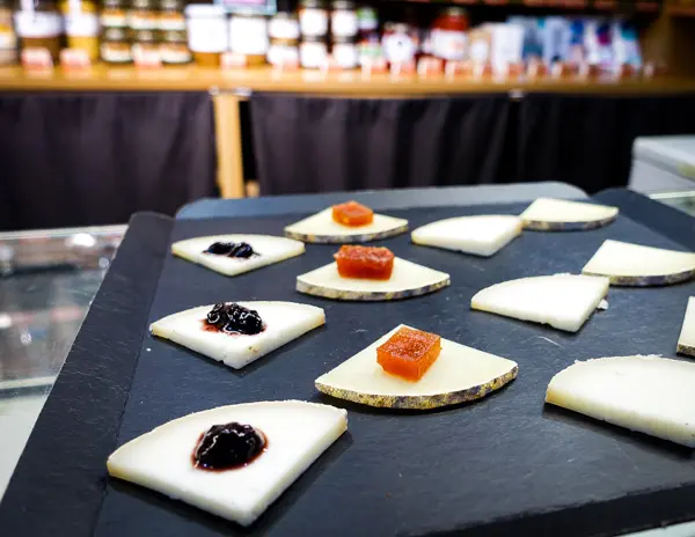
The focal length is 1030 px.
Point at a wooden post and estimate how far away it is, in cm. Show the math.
Position in the image: (228, 145)
Endpoints: (225, 93), (232, 197)
Size in the image = √((232 - 225)² + (197 - 93)²) = 104 px
Real size ≈ 18.1 cm
Depth = focal length · real size / size in the image = 1030 · 18.1 / 104 = 179.3 cm
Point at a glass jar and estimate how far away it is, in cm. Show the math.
Position in the image: (249, 36)
Endpoints: (243, 10), (255, 65)
Size in the image = √((255 - 243)² + (65 - 10)²) = 56 px
Real size ≈ 10.0 cm
Depth = focal length · real size / size in the image = 1030 · 10.0 / 56 = 183.9 cm
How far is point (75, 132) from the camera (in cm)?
171.0
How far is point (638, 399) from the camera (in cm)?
96.7
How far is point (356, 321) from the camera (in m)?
1.08
